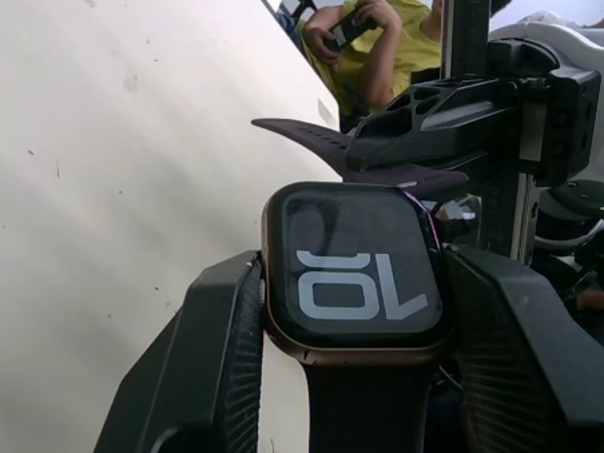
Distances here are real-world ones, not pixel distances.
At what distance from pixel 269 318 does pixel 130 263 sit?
12.1 centimetres

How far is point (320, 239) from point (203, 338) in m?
0.038

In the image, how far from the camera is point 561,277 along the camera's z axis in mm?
339

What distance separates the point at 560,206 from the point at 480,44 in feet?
0.614

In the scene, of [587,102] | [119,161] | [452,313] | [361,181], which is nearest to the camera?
[452,313]

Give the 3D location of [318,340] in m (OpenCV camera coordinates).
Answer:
(0.003, 0.019, 0.088)

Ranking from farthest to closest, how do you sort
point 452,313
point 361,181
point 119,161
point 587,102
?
point 119,161
point 587,102
point 361,181
point 452,313

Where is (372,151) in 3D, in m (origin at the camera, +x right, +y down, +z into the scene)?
(0.017, -0.018, 0.128)

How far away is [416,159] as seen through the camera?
0.134m

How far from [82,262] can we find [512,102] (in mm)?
150

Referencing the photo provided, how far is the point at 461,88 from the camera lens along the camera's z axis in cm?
15.2

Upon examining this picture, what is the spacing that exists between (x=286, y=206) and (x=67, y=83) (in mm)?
162

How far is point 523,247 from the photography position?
0.184 metres

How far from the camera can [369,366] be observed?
0.091 meters

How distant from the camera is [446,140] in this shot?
0.459 feet

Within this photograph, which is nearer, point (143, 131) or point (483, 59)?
point (483, 59)

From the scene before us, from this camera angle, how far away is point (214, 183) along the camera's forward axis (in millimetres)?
286

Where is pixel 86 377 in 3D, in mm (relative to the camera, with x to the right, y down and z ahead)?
(-63, 44, 156)

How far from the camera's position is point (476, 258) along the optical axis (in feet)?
0.297

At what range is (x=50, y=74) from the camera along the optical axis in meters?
0.218

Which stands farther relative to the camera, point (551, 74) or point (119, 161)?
point (119, 161)

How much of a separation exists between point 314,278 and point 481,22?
122mm

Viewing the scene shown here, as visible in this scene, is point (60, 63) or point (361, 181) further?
point (60, 63)
